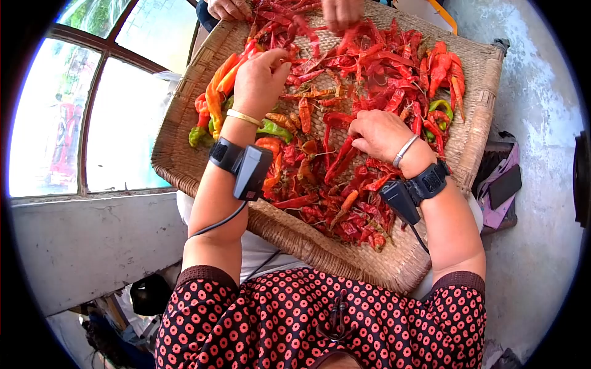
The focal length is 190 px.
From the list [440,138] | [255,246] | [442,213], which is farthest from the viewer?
[255,246]

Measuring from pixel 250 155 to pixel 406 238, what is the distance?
297 millimetres

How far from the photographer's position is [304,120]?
34.0 cm

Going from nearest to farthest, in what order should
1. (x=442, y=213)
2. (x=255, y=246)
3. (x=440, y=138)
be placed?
1. (x=442, y=213)
2. (x=440, y=138)
3. (x=255, y=246)

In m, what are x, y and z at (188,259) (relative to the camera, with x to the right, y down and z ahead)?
(-0.150, 0.108, 0.207)

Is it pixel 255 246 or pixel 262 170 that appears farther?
pixel 255 246

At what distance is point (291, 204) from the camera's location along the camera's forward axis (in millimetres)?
362

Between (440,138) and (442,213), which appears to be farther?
(440,138)

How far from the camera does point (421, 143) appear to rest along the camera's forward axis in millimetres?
208

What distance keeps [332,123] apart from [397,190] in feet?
0.564

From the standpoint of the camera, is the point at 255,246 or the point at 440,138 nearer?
the point at 440,138

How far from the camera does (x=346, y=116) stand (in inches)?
12.18

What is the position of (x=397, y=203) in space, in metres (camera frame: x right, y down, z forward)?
(0.127, 0.032, 0.223)

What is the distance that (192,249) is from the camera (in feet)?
0.706

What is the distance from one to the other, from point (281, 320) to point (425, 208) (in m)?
0.235

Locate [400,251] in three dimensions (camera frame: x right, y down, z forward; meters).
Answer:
(0.184, 0.132, 0.295)

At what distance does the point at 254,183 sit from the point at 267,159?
33mm

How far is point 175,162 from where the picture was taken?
349 millimetres

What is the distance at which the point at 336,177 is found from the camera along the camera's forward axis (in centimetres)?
35.5

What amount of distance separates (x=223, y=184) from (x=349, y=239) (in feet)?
0.852

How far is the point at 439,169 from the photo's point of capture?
19.5 cm

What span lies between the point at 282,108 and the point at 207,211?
242mm

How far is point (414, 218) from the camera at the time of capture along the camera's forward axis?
8.78 inches
